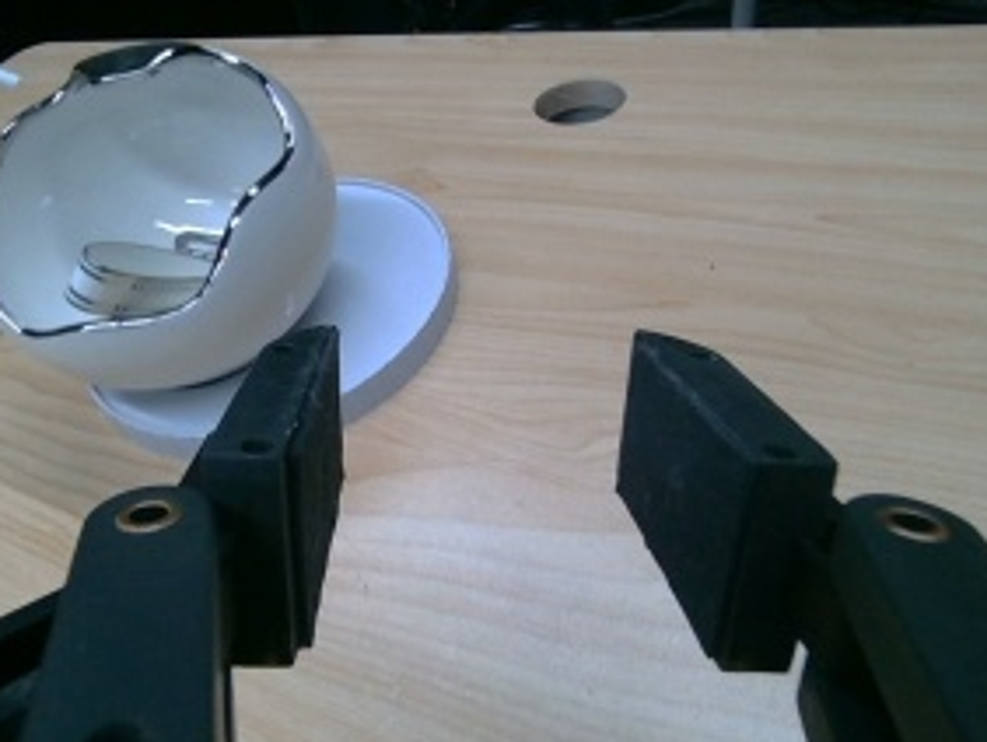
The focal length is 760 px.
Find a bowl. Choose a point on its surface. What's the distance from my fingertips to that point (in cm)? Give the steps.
Where the fingertips would meet: pixel (482, 408), depth ~ 11.2 cm
Bowl: pixel (194, 127), depth ~ 30.9 cm
Forward = object depth - fingertip depth = 30.9 - 11.2 = 19.7 cm
Right of the fingertips ~ -10.1 cm
Down from the fingertips ~ -10.2 cm
Total distance = sqrt(forward**2 + right**2 + down**2) = sqrt(19.7**2 + (-10.1)**2 + (-10.2)**2) = 24.4 cm
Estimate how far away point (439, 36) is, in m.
0.515
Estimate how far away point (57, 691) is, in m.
0.051
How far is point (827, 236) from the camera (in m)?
0.305
